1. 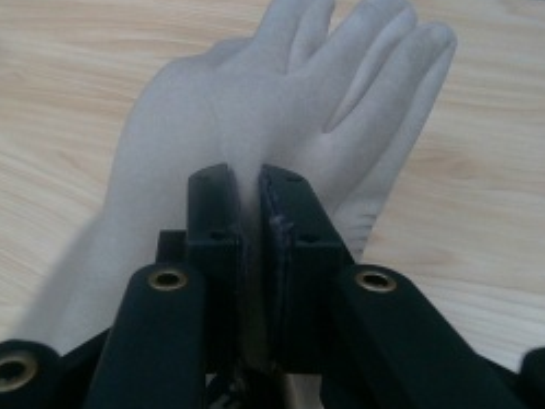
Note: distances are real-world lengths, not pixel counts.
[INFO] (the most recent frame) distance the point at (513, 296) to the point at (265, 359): 187 millimetres
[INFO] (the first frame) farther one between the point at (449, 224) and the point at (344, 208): the point at (449, 224)
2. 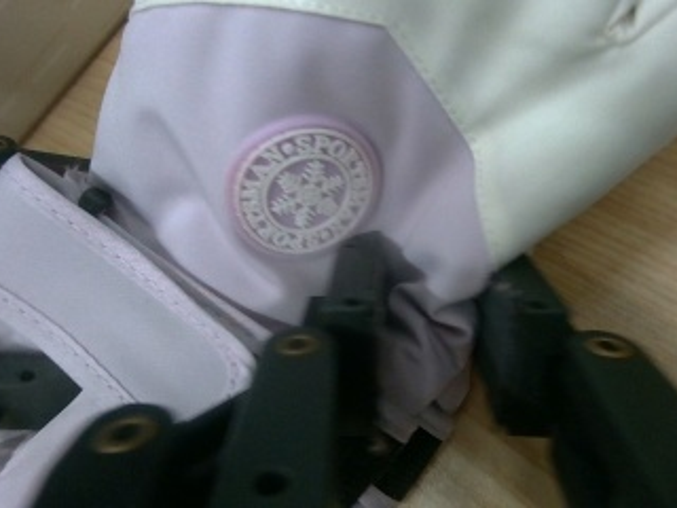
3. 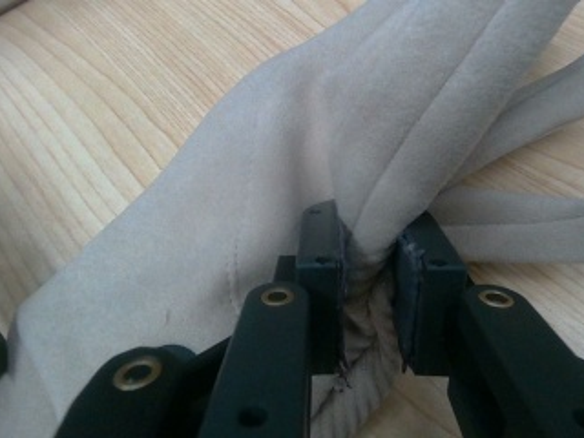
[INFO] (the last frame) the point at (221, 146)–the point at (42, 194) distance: 84 millimetres
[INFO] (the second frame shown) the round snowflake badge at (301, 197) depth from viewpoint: 95 millimetres
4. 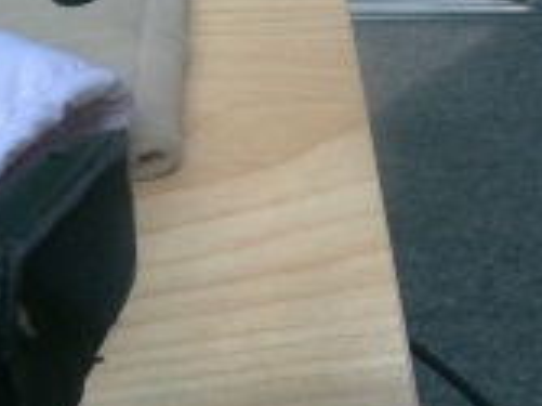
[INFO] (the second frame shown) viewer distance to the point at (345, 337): 75 millimetres
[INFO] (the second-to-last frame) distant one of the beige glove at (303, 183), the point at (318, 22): the point at (318, 22)
